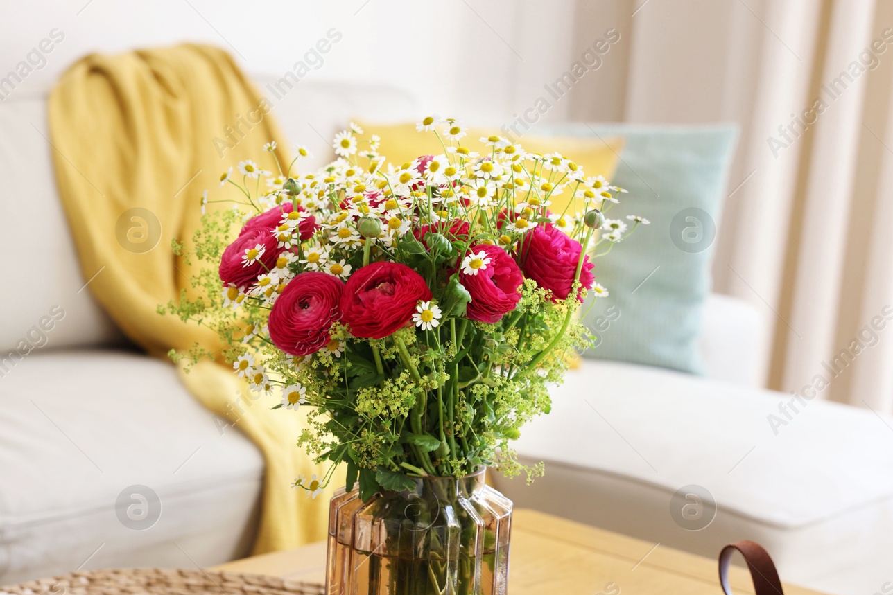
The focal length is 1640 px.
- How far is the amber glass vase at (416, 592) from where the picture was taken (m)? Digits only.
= 1.48
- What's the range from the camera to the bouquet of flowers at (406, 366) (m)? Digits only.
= 1.47
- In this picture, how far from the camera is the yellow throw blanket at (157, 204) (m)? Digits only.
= 2.44
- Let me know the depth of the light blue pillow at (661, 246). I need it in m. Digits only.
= 2.76
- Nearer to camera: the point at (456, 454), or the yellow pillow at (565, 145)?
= point at (456, 454)
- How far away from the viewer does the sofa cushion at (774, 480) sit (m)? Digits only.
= 2.19
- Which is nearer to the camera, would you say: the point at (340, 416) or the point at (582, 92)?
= point at (340, 416)
